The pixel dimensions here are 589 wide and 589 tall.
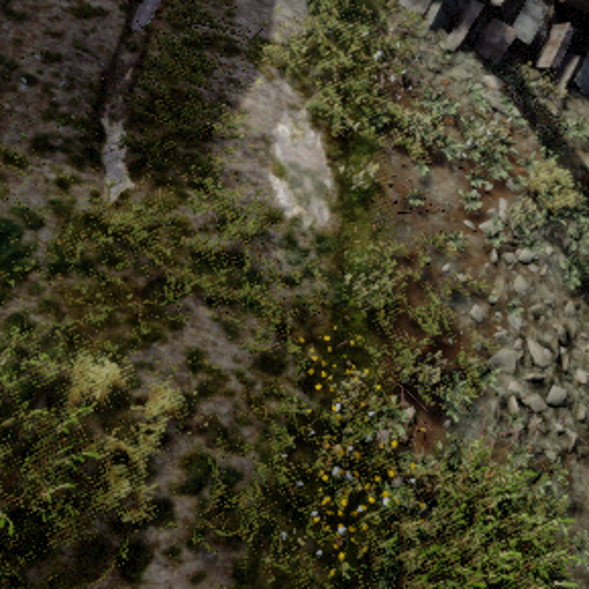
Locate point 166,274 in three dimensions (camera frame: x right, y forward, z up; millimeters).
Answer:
(-1039, 5345, 196)

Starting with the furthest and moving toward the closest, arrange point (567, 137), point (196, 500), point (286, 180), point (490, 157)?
point (567, 137), point (490, 157), point (286, 180), point (196, 500)

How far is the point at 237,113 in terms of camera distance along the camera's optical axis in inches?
242

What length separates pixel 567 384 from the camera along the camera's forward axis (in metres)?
6.33

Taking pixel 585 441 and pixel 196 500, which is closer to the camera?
pixel 196 500

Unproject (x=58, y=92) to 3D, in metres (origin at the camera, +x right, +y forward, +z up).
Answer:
(-2.09, 5.63, 1.81)

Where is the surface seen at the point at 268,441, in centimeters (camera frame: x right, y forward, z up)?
(-19, 511, -107)

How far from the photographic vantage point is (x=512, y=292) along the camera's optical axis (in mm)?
6542

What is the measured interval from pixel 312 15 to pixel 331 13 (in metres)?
0.37

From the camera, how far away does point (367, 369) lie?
563 cm

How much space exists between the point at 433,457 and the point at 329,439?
2.99 ft

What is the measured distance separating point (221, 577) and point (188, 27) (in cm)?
495

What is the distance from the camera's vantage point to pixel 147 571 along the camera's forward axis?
4.55 metres

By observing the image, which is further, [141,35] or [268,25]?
[268,25]

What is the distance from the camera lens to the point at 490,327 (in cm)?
629

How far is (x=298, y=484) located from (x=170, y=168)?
9.30 ft

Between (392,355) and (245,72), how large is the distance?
3131mm

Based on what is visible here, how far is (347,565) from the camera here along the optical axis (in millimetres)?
4929

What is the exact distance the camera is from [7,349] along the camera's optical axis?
4.45m

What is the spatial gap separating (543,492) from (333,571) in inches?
79.7

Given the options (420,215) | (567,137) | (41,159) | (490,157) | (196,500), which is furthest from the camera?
(567,137)

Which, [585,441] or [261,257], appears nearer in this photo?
[261,257]

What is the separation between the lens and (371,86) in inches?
275
